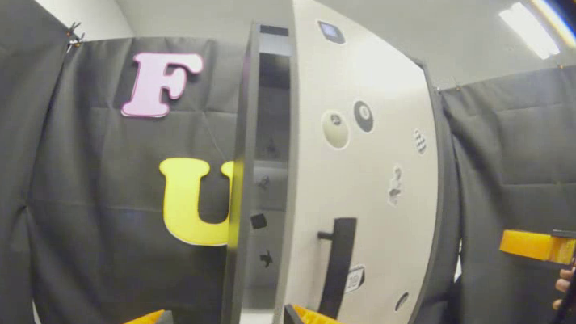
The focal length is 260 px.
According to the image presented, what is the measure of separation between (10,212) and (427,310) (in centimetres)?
173.5

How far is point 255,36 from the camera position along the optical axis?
0.409m

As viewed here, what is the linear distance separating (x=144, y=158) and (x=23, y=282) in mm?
675

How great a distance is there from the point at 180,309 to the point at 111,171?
594 millimetres

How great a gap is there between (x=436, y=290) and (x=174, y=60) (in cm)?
163.3

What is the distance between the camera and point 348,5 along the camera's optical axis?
1818mm

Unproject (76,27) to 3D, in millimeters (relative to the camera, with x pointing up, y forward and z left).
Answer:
(829, 792, 978)

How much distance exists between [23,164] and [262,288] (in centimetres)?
90.0

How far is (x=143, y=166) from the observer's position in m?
0.757

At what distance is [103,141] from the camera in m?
0.724

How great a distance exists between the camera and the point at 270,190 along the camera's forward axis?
0.674m

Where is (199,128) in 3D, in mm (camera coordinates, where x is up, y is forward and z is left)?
(139, 857, 303)

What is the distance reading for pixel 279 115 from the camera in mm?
720

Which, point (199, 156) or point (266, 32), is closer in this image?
point (266, 32)

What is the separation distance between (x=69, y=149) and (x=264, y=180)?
27.18 inches

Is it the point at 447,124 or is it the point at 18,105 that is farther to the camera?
the point at 447,124

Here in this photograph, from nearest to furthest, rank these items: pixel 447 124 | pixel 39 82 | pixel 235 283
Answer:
pixel 235 283
pixel 39 82
pixel 447 124

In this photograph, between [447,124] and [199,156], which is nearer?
[199,156]

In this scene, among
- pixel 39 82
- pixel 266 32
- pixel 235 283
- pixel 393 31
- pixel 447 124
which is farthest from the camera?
pixel 393 31

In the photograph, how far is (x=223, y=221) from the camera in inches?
31.10

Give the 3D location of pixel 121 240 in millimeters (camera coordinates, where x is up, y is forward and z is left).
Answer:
(-288, 673, 533)

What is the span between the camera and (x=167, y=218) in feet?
2.419

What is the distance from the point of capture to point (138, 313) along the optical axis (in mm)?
634
